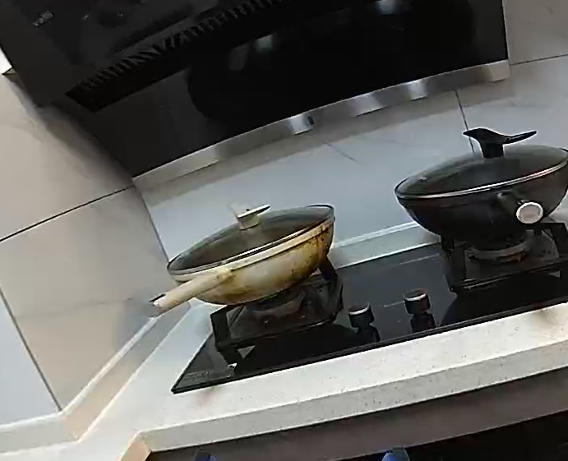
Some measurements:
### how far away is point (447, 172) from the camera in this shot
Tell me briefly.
Somewhere near 81.7cm.

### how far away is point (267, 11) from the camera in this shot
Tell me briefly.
Somewhere near 89.1cm.

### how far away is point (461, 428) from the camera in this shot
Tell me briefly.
Somewhere near 62.7cm.

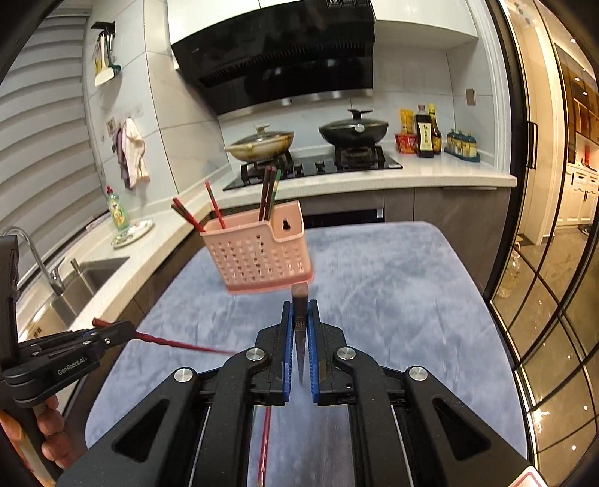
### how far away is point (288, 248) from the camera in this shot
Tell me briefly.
Somewhere near 40.4cm.

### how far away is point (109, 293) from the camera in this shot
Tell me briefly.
Somewhere near 41.8cm.

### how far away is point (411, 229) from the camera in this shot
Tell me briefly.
Somewhere near 53.3cm.

